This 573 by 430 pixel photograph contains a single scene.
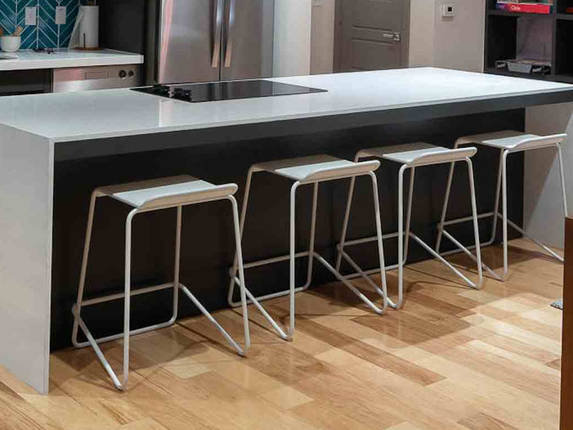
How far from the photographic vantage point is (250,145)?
4.61m

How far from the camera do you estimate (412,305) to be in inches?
184

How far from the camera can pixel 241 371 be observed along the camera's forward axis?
12.8 ft

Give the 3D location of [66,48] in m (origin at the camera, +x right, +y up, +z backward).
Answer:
(-1.27, 0.96, -7.16)

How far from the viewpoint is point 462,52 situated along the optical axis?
805 cm

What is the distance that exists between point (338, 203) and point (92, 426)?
178 cm

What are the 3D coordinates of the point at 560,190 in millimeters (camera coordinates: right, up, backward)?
(1244, 111, -5464)

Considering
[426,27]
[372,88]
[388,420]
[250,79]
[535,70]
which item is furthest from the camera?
[426,27]

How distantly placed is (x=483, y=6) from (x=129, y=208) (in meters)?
4.39

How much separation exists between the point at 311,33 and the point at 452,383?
6820 mm

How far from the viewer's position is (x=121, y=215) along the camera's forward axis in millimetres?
4219

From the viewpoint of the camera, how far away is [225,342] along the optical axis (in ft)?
13.8

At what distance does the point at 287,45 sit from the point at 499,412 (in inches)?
175

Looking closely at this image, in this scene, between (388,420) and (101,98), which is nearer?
(388,420)

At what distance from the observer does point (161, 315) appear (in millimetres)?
4412

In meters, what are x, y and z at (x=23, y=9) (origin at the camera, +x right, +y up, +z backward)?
(-1.48, 1.16, -6.98)

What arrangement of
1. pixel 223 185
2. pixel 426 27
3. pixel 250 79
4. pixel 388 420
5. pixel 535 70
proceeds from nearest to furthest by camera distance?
pixel 388 420
pixel 223 185
pixel 250 79
pixel 535 70
pixel 426 27

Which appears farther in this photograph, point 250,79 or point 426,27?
point 426,27

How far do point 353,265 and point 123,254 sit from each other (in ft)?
3.43

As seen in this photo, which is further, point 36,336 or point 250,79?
point 250,79

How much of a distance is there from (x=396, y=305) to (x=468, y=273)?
639mm

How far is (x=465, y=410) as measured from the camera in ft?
11.7

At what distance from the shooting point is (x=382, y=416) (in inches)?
139
